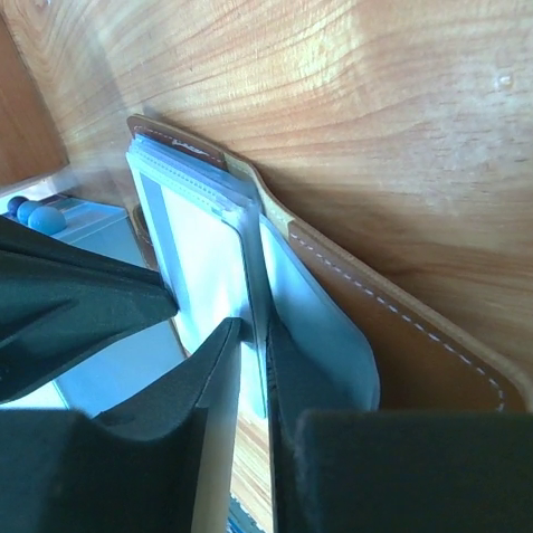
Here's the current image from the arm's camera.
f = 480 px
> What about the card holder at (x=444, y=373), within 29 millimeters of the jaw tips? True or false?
false
